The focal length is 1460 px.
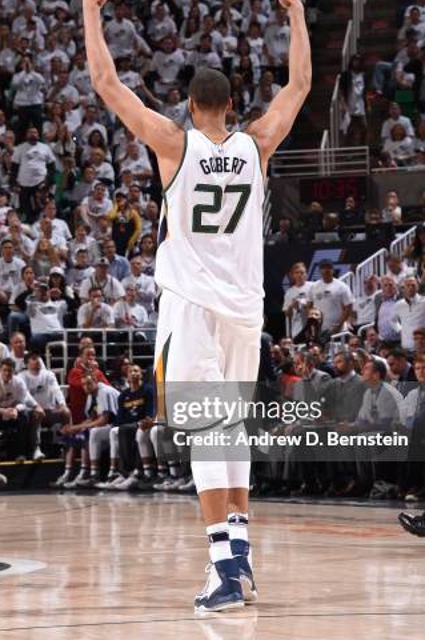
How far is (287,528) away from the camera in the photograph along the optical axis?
10473 mm

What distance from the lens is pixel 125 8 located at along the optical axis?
23.3 metres

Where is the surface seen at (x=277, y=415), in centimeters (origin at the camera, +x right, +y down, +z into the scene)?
(64, 93, 1423)

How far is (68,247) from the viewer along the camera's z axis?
19181mm

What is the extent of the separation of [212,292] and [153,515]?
5.94 meters

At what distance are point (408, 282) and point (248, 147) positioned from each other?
885 centimetres

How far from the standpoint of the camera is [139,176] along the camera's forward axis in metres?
20.5

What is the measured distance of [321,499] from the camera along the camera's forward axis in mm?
13577

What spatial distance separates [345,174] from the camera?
65.3ft

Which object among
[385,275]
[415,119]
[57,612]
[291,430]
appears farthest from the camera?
[415,119]

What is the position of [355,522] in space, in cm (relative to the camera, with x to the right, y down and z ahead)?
(108, 153, 1108)

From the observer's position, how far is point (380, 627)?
18.6ft

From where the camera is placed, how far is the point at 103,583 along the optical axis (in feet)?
23.9

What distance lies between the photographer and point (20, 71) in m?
21.9

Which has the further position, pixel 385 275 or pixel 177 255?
pixel 385 275

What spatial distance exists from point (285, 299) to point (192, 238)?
10.4 meters

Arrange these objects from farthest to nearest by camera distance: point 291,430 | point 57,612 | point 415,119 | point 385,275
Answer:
point 415,119, point 385,275, point 291,430, point 57,612

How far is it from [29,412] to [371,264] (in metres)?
4.40

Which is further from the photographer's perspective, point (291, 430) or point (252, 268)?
point (291, 430)

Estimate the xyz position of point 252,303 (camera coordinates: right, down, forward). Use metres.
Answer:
(0.17, -0.07, 6.34)

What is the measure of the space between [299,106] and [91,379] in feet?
32.0

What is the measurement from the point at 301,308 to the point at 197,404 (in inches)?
403

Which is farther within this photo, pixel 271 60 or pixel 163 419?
pixel 271 60
